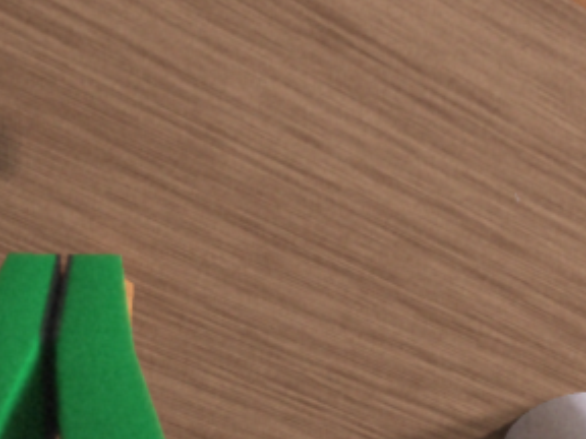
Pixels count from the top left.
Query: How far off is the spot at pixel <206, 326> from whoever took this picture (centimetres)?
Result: 34.1 cm
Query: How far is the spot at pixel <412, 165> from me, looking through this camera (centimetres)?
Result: 30.9 cm
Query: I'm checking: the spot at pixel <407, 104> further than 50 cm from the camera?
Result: no
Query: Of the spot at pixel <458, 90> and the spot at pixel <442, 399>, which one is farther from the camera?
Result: the spot at pixel <442, 399>
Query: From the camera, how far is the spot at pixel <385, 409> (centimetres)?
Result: 39.7 cm
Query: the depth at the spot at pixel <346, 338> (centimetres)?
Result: 36.1 cm
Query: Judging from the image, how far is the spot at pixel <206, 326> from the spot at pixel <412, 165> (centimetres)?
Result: 13.4 cm
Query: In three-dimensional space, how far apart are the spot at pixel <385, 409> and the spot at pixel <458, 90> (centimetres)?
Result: 19.7 cm
